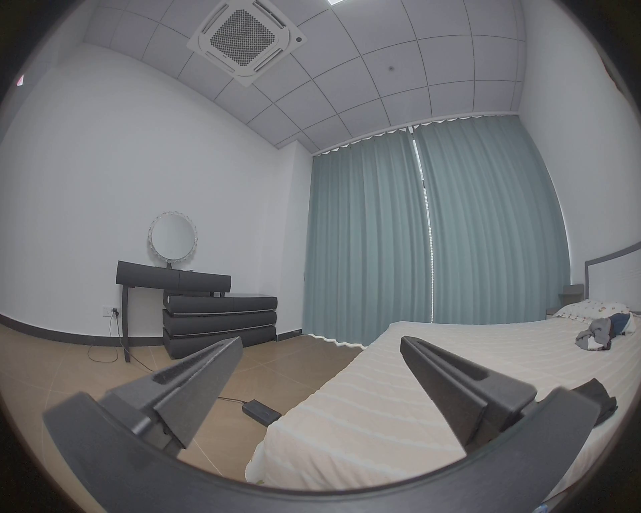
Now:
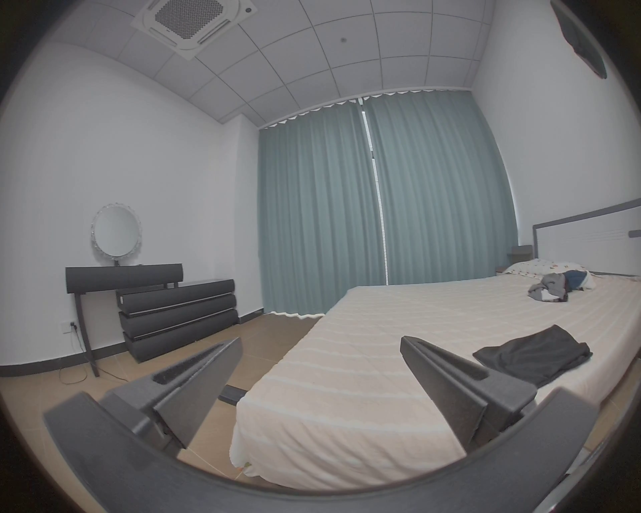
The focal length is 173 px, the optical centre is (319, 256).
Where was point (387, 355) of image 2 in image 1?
[426, 402]
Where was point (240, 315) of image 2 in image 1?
[278, 332]
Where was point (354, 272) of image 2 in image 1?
[398, 305]
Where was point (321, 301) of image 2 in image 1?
[361, 330]
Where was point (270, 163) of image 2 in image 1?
[322, 189]
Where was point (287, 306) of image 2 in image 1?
[326, 330]
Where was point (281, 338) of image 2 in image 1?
[315, 363]
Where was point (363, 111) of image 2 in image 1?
[413, 140]
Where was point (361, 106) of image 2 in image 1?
[411, 134]
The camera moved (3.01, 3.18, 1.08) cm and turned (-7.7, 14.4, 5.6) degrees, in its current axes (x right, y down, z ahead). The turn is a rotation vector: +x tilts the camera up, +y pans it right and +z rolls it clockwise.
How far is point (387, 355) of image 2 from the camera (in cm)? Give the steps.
In image 1: (426, 402)
Lens distortion: too large to triangulate
Depth ~ 41.9 cm
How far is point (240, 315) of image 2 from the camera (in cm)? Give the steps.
In image 1: (278, 332)
Lens distortion: small
Corrected for the turn = (278, 332) rotated by (7.7, -14.4, -5.6) degrees = (239, 317)
Disparity in y = 317 - 315 = 2 px, too small to triangulate
Depth ~ 191.1 cm
